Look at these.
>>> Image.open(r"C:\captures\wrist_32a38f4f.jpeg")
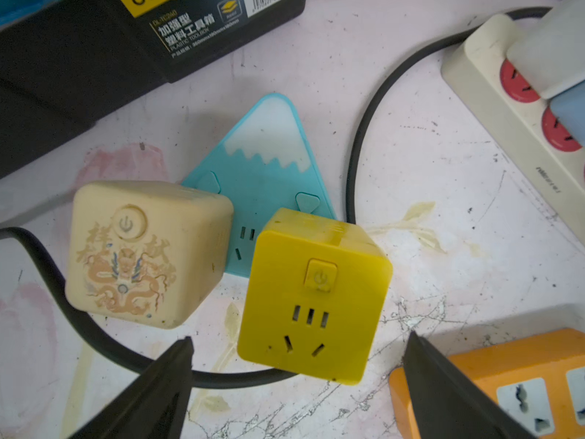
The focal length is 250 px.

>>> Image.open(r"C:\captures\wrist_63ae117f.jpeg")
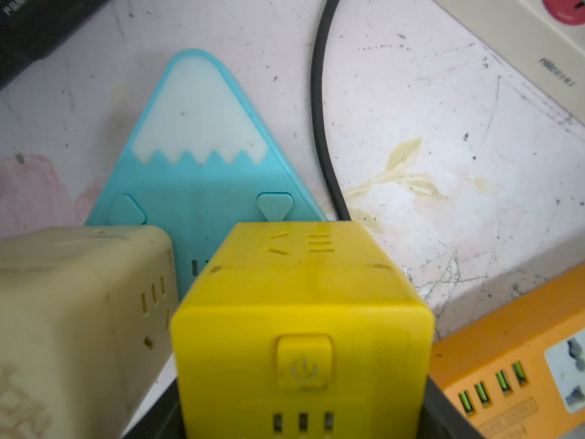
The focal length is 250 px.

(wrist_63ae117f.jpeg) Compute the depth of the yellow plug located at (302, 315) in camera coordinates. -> Roughly 5.1 cm.
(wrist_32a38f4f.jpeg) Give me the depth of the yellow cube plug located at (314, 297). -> It's about 10.6 cm away.
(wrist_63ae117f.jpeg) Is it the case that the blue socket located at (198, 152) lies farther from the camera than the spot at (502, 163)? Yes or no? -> No.
